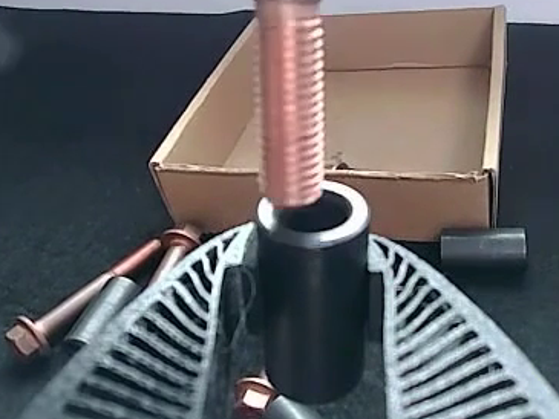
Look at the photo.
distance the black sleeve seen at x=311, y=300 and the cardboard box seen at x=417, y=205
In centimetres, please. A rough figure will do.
Roughly 18 centimetres.
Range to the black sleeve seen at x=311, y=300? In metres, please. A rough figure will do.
Roughly 0.12 metres.
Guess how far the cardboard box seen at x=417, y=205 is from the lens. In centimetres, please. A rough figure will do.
Roughly 29 centimetres.
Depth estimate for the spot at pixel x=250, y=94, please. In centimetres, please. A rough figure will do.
Roughly 42 centimetres.
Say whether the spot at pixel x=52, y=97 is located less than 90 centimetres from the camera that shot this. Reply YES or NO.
YES.
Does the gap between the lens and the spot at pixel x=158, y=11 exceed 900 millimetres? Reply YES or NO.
NO.
